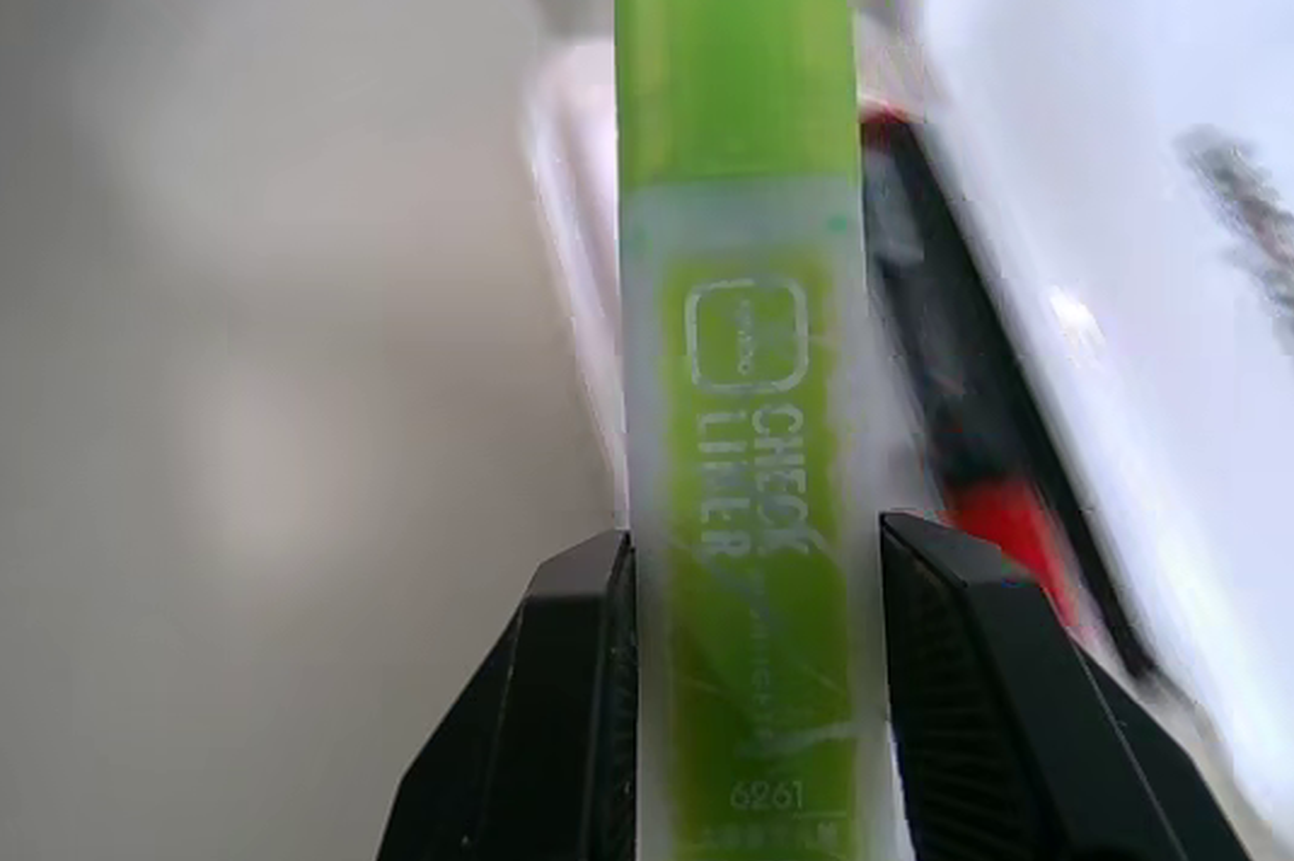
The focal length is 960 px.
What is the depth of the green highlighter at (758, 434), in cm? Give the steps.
True size ≈ 2.1 cm
Edge pixels: (629, 440), (852, 431)
Apparent size = √((852 − 629)² + (440 − 431)²) = 223 px
Distance = focal length × true size / apparent size = 960 × 2.1 / 223 = 9.0 cm
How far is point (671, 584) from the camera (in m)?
0.089
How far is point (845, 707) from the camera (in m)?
0.087
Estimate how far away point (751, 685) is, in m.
0.088
